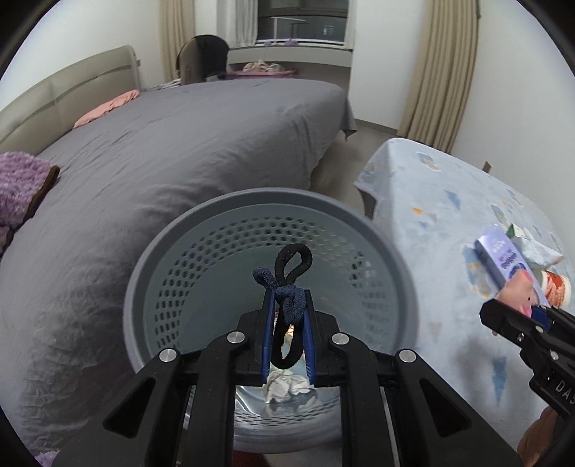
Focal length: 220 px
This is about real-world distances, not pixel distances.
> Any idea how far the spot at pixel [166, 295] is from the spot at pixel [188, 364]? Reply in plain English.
The Euclidean distance from the spot at pixel [166, 295] to the spot at pixel [188, 364] measures 0.176m.
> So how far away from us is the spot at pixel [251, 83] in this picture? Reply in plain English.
The spot at pixel [251, 83] is at a depth of 0.899m.
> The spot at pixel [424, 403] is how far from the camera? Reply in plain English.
Looking through the camera, the spot at pixel [424, 403] is about 0.042m away.
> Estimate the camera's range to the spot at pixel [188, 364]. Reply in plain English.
The camera is separated from the spot at pixel [188, 364] by 0.066m.
